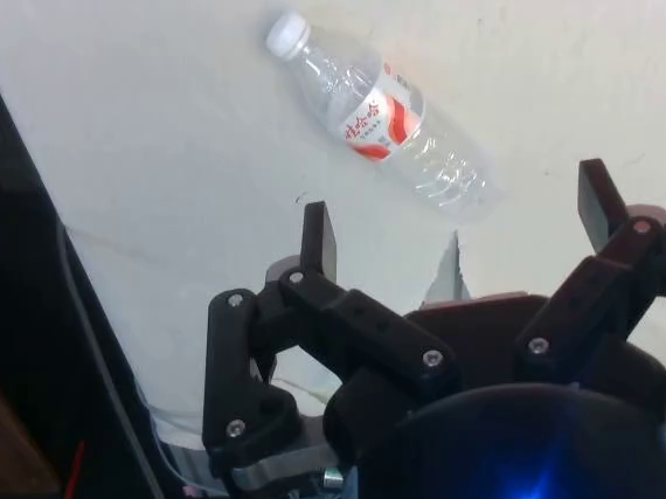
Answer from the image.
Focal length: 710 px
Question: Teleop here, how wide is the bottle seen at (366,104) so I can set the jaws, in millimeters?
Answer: 65 millimeters

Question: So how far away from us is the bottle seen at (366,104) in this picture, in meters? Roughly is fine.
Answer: 0.52 meters

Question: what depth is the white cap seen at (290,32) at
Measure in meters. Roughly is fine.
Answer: 0.54 meters

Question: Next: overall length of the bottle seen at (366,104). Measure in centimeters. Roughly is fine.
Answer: 22 centimeters

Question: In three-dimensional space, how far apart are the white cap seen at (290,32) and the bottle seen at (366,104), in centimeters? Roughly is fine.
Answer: 9 centimeters

